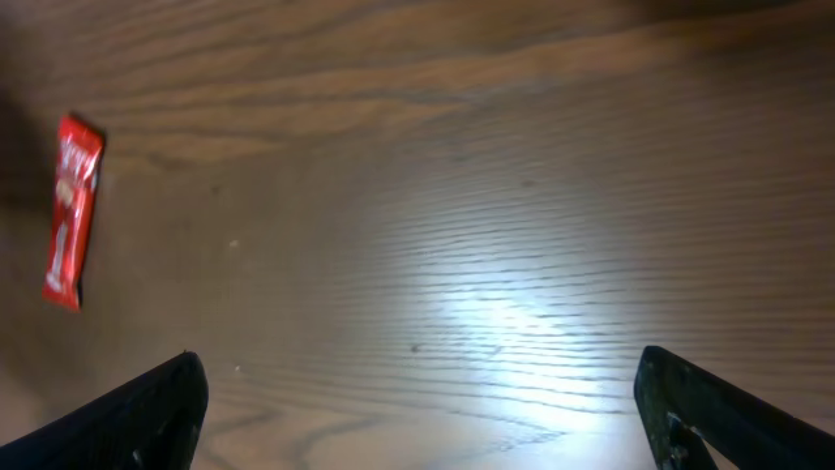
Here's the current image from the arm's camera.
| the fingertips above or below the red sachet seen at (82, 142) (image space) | below |
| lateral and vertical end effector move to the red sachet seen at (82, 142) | left: 8.6 inches; up: 0.4 inches |
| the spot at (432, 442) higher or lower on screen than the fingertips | lower |
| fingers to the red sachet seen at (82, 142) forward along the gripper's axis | 8.0 inches |
